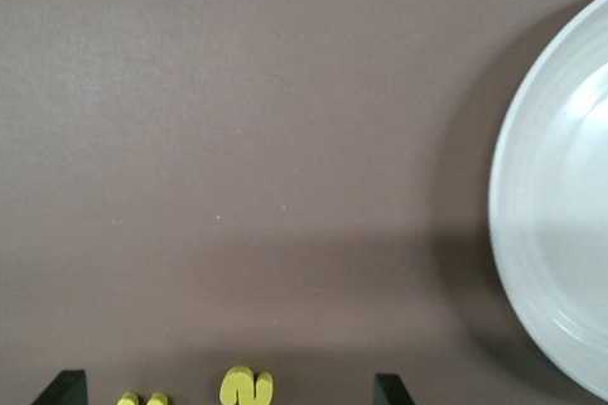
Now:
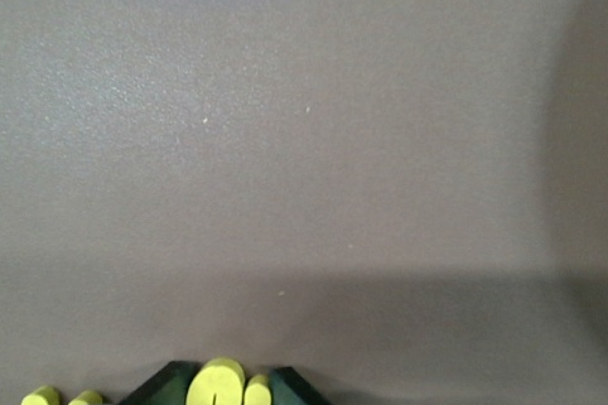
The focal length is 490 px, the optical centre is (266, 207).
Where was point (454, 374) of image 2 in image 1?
[387, 362]
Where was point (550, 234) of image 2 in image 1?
[439, 273]
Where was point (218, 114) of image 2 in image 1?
[226, 212]
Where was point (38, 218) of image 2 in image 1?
[112, 287]
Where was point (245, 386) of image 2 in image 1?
[255, 382]
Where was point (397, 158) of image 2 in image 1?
[342, 233]
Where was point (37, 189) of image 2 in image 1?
[110, 269]
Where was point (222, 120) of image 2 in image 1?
[229, 216]
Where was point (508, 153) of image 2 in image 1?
[411, 225]
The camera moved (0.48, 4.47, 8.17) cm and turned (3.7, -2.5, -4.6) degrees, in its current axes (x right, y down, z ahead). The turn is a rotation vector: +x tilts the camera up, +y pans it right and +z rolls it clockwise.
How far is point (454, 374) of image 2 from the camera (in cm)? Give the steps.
In image 1: (387, 362)
Lens distortion: small
With the camera's turn undone = (387, 362) rotated by (-3.7, 2.5, 4.6) degrees = (398, 410)
Parallax in x = 398 − 454 = -56 px
Pixels from centre = 398 − 266 = 132 px
Depth = (focal length × move right − pixels from centre × move ahead) / parallax = (490 × 0.48 − 132 × 8.17) / (-56) = (235.2 − 1078.44) / (-56) = -843.24 / (-56) = 15.1 cm
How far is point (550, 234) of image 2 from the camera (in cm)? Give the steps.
In image 1: (439, 273)
Lens distortion: small
With the camera's turn undone = (439, 273) rotated by (-3.7, 2.5, 4.6) degrees = (458, 322)
Parallax in x = 458 − 550 = -92 px
Pixels from centre = 458 − 266 = 192 px
Depth = (focal length × move right − pixels from centre × move ahead) / parallax = (490 × 0.48 − 192 × 8.17) / (-92) = (235.2 − 1568.64) / (-92) = -1333.44 / (-92) = 14.5 cm
